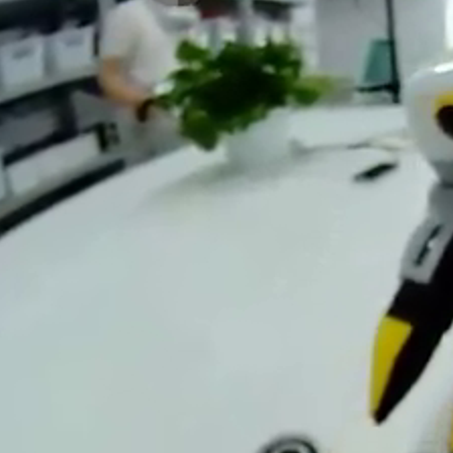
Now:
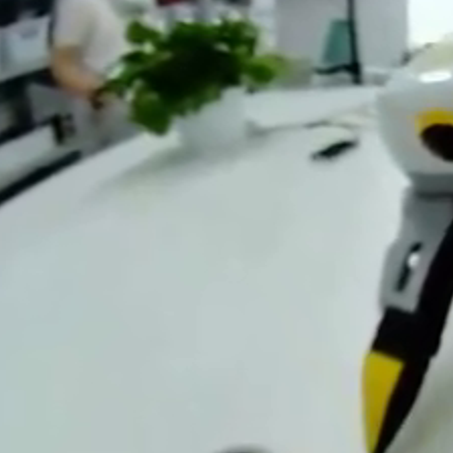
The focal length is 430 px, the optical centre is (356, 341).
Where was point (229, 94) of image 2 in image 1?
[275, 113]
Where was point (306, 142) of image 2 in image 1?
[349, 163]
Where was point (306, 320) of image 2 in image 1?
[349, 330]
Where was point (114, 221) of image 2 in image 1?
[166, 231]
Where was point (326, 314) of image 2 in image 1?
[367, 325]
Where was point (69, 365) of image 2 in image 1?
[130, 360]
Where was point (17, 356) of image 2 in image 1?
[76, 351]
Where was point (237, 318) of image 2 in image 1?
[287, 326]
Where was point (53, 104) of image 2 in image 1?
[97, 112]
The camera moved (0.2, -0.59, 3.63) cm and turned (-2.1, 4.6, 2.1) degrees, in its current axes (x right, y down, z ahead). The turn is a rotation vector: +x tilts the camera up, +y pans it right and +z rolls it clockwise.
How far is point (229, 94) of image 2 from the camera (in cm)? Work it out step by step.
In image 1: (275, 113)
Lens distortion: too large to triangulate
Depth ~ 69.9 cm
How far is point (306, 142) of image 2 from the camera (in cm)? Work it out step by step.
In image 1: (349, 163)
Lens distortion: too large to triangulate
Depth ~ 75.4 cm
